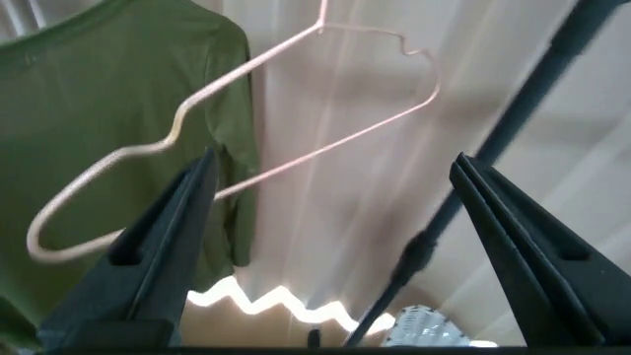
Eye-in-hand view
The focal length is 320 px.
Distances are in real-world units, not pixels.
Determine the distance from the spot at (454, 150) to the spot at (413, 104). 14.4 cm
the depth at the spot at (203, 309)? 104.8 cm
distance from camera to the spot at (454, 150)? 60.4 cm
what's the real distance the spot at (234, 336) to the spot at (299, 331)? 21.9 cm
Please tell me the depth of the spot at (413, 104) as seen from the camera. 53.1 cm
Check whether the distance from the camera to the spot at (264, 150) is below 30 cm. No
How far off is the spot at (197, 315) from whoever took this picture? 103.5 cm
